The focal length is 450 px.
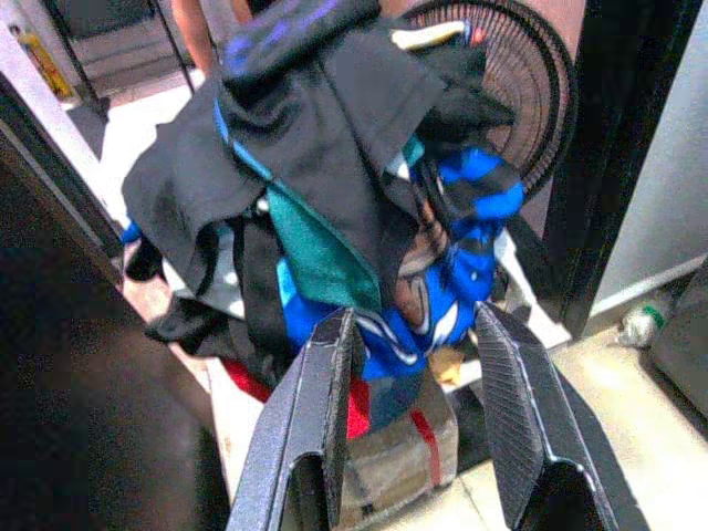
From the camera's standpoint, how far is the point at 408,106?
0.917 feet

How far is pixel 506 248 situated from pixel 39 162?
1.143 m

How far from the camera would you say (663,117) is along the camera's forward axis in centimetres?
58.3

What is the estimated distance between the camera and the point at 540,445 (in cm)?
6.9

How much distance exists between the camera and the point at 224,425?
0.676 m

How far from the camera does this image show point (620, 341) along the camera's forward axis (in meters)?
0.911

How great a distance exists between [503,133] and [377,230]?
48.5 cm

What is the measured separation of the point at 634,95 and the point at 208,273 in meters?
0.571

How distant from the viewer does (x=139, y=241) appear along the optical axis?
0.415 m

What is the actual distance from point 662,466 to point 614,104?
0.615 metres

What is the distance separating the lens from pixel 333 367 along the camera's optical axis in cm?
8.4

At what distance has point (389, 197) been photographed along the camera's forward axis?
278 millimetres

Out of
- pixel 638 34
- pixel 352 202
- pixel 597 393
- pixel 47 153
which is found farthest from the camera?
pixel 47 153

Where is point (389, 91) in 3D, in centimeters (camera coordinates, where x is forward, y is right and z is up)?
(28.4, 1.9, 11.0)

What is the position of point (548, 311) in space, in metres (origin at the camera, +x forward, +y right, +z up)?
(0.935, 0.389, -0.091)

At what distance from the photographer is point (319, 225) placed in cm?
27.1

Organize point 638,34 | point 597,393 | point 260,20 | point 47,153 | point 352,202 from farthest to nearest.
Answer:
point 47,153, point 597,393, point 638,34, point 260,20, point 352,202

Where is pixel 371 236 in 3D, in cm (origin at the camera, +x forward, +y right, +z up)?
(27.0, 0.7, 1.8)

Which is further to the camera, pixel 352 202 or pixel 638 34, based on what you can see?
pixel 638 34

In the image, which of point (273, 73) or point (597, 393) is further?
point (597, 393)

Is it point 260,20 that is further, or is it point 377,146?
point 260,20

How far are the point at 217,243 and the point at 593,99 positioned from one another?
56.5 centimetres
